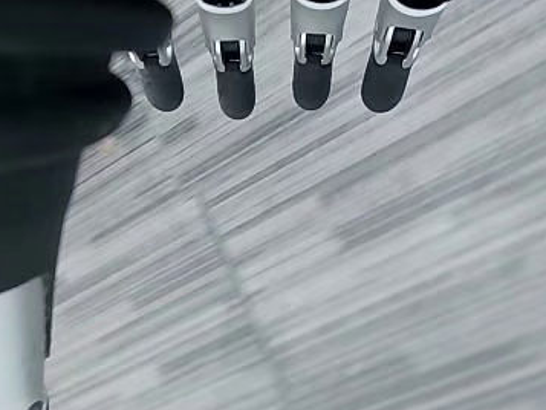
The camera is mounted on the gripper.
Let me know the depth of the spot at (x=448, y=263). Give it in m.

about 0.607 m

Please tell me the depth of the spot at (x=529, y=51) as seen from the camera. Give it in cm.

about 60.4 cm

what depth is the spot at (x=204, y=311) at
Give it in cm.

about 67.9 cm

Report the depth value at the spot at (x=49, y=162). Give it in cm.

about 5.9 cm

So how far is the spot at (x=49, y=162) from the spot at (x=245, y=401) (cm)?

about 65.4 cm

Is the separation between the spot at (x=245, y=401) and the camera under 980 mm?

yes

